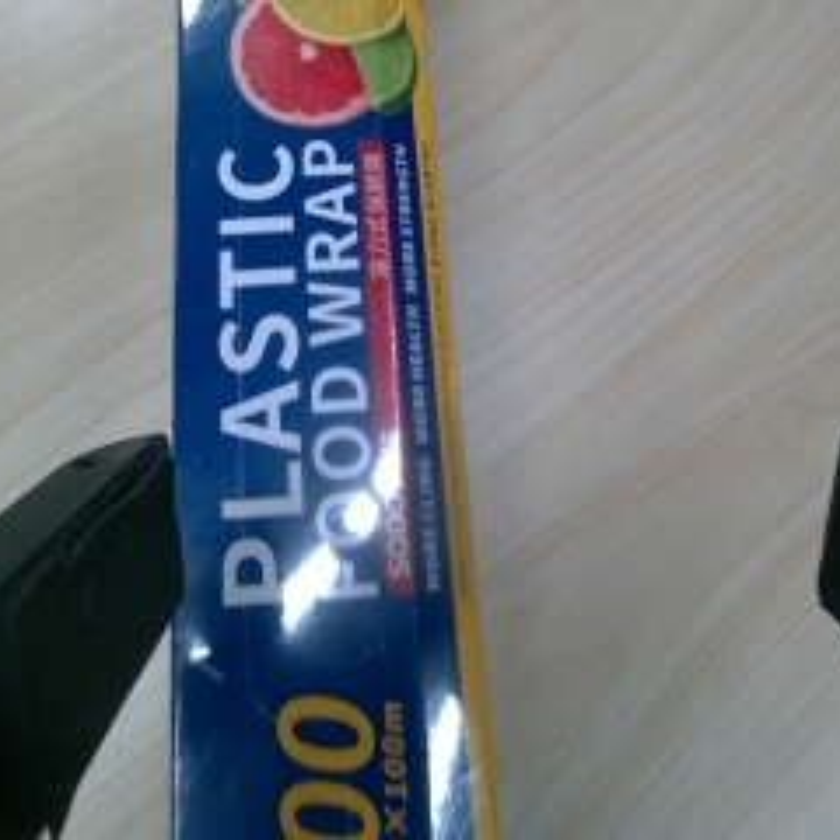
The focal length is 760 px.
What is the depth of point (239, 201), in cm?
13.7
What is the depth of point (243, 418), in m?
0.13
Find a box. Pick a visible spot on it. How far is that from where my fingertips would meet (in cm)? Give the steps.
Where the fingertips would meet: pixel (492, 470), depth ≈ 11.4 cm
Box: pixel (330, 708), depth ≈ 11.6 cm
Ahead = object depth - fingertip depth = 11.6 - 11.4 = 0.2 cm
Right of the fingertips ≈ -2.4 cm
Down from the fingertips ≈ 3.7 cm
Straight-line distance = √(ahead² + right² + down²) = √(0.2² + (-2.4)² + 3.7²) = 4.4 cm
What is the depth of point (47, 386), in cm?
17.7
